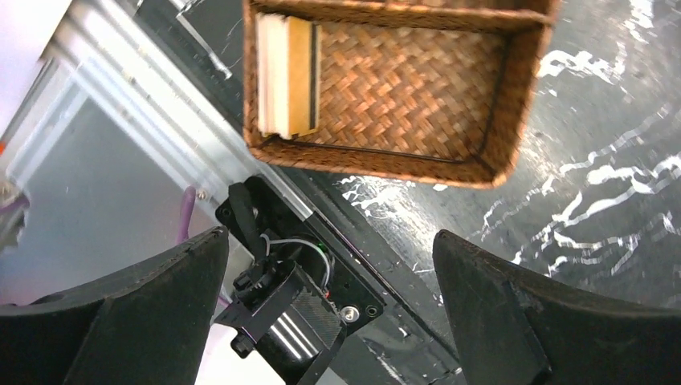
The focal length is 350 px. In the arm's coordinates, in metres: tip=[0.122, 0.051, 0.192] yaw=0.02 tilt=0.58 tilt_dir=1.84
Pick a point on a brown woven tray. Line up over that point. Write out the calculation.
Brown woven tray: pixel (431, 60)
Going straight down, the gripper lands at: (355, 174)
Error right in the image ≈ 0.054 m
Error up in the image ≈ 0.081 m
Image right, in the arm's axes = (cos(yaw), sin(yaw)) = (cos(0.02), sin(0.02)) = (1.000, 0.020)
Image up, in the arm's axes = (-sin(yaw), cos(yaw)) = (-0.020, 1.000)
Move = error right · image right + error up · image up = 0.054 · (1.000, 0.020) + 0.081 · (-0.020, 1.000) = (0.052, 0.082) m
Goal = tip + move = (0.122, 0.051) + (0.052, 0.082) = (0.174, 0.133) m
Distance to move = √(0.052² + 0.082²) = 0.097 m
Already lined up (within 0.02 m)? 0.097 ≥ 0.02, so no
